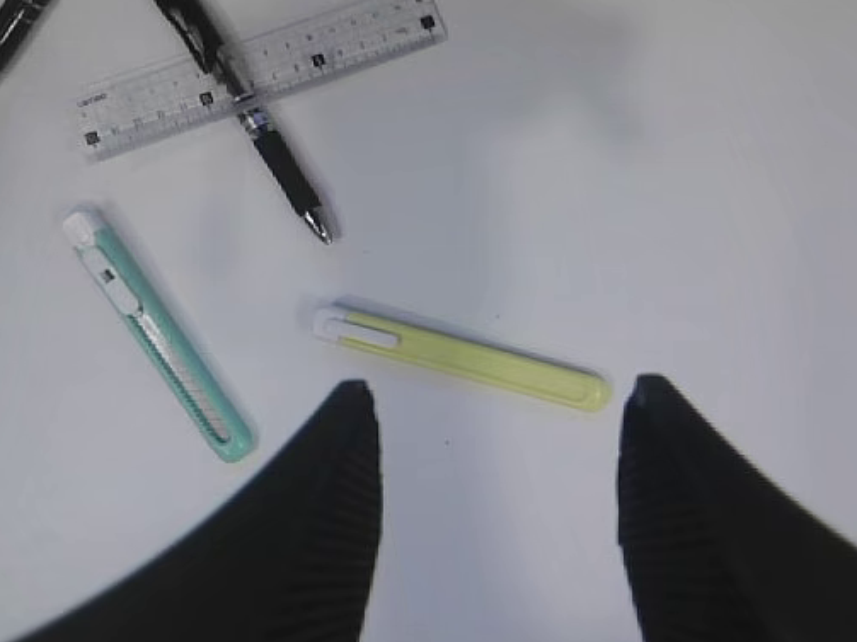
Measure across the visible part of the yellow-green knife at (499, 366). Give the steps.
Actual size ≈ 12.9 cm
Opposite edges: (314, 317), (608, 396)
Size in the image = √((608 − 314)² + (396 − 317)²) = 304 px
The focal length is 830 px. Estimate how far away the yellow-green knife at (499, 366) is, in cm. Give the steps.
Depth = focal length × actual size / size in the image = 830 × 12.9 / 304 = 35.2 cm
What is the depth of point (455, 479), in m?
0.363
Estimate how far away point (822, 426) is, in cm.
35.2
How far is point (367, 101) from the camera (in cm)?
36.5
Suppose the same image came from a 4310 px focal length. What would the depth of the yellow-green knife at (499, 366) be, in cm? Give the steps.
Depth = focal length × actual size / size in the image = 4310 × 12.9 / 304 = 182.9 cm
